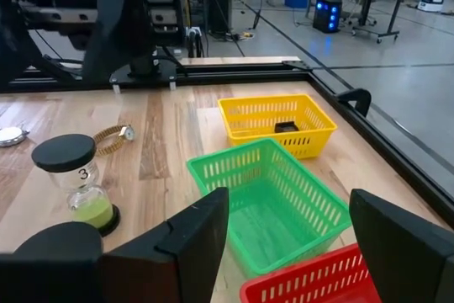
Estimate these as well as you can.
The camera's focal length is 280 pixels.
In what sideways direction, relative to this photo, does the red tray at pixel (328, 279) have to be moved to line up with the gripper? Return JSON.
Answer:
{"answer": "left"}
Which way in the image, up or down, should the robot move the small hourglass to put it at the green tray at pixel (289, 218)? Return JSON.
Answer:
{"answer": "down"}
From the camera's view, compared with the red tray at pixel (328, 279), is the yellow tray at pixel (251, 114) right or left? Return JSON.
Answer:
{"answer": "left"}
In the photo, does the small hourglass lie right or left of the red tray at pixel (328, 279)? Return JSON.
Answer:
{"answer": "left"}
